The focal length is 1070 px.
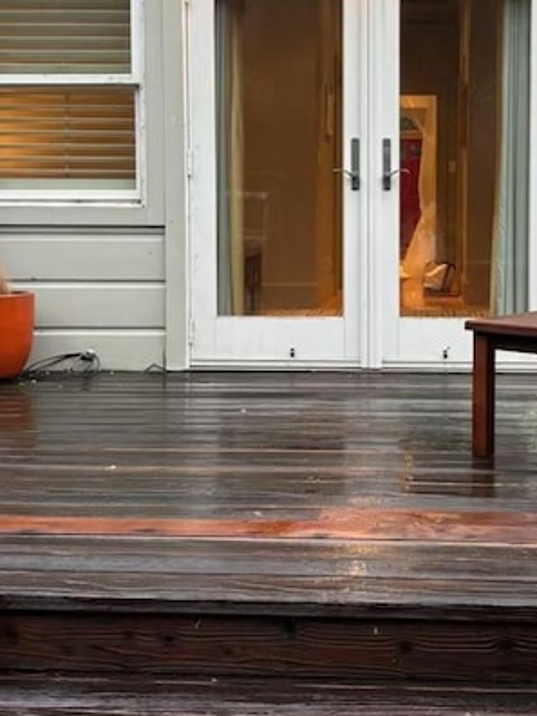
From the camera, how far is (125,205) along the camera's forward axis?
498 cm

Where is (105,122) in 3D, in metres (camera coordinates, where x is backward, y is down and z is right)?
(-5.01, -1.11, -0.76)

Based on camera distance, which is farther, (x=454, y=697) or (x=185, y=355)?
(x=185, y=355)

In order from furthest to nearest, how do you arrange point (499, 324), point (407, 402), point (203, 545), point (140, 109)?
1. point (140, 109)
2. point (407, 402)
3. point (499, 324)
4. point (203, 545)

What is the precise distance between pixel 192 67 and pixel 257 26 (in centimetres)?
36

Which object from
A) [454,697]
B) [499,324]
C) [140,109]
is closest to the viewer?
[454,697]

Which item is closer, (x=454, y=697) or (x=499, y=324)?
(x=454, y=697)

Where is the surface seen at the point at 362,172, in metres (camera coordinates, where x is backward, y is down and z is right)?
(-4.77, -0.84, 0.42)

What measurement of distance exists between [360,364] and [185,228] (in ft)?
3.34

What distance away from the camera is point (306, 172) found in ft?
16.0

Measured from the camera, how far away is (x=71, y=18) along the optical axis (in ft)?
16.3

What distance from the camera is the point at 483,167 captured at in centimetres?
480

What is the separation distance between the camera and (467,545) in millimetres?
2385

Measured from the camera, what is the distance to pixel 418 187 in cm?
481

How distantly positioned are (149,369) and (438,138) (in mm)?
1709

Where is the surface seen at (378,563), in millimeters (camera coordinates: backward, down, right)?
(-2271, 426, 233)

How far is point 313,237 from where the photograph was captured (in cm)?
493

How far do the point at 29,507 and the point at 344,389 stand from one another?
1.91 metres

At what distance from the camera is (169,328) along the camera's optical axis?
4.99 meters

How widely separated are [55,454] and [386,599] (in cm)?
159

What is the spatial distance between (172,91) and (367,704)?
3452 mm

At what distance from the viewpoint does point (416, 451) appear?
3344 millimetres
